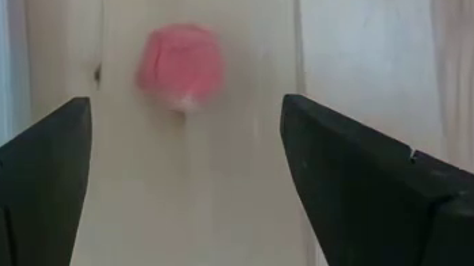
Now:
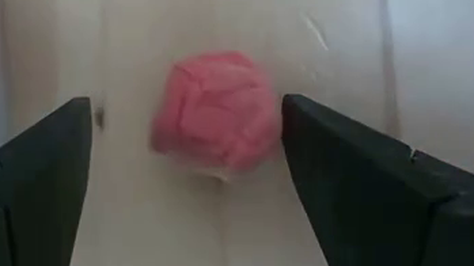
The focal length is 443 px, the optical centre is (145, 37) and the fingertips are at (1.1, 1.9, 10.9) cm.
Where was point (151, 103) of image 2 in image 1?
[135, 58]
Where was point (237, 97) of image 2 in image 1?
[195, 52]
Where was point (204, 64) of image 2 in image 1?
[172, 30]
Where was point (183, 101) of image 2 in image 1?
[158, 56]
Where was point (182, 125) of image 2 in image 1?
[157, 72]
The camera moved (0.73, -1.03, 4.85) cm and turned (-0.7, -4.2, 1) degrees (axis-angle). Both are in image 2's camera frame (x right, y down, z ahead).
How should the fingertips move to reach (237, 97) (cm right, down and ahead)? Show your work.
Match in image 1: (195, 52)
Lens distortion: small
With the camera's turn undone = (195, 52) rotated by (0.7, 4.2, -1) degrees = (228, 46)
Disparity in y = 46 - 97 = -51 px
Pixels from centre = 46 - 37 = 9 px
Depth = (focal length · move down - pixels from centre · move ahead) / disparity = (443 · (-1.03) - 9 · 4.85) / (-51) = (-456.29 - 43.65) / (-51) = -499.94 / (-51) = 9.8 cm
Right of the camera = (x - centre x) · depth / focal length = (237 - 145) · 9.8 / 443 = 2.0 cm
Down from the camera = (y - centre y) · depth / focal length = (97 - 37) · 9.8 / 443 = 1.3 cm
Offset = (right, down, depth) - fingertips = (2.0, 1.3, 9.8) - (1.1, 1.9, 10.9) = (0.9, -0.6, -1.1) cm
If I closed now, would that point be between the fingertips? yes
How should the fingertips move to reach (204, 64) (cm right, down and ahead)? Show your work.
Match in image 1: (172, 30)
Lens distortion: small
With the camera's turn undone = (172, 30) rotated by (0.7, 4.2, -1) degrees = (205, 24)
Disparity in y = 24 - 64 = -40 px
Pixels from centre = 24 - 37 = -13 px
Depth = (focal length · move down - pixels from centre · move ahead) / disparity = (443 · (-1.03) - (-13) · 4.85) / (-40) = (-456.29 - (-63.05)) / (-40) = -393.24 / (-40) = 9.8 cm
Right of the camera = (x - centre x) · depth / focal length = (204 - 145) · 9.8 / 443 = 1.3 cm
Down from the camera = (y - centre y) · depth / focal length = (64 - 37) · 9.8 / 443 = 0.6 cm
Offset = (right, down, depth) - fingertips = (1.3, 0.6, 9.8) - (1.1, 1.9, 10.9) = (0.2, -1.3, -1.1) cm
If I closed now, would that point be between the fingertips? maybe
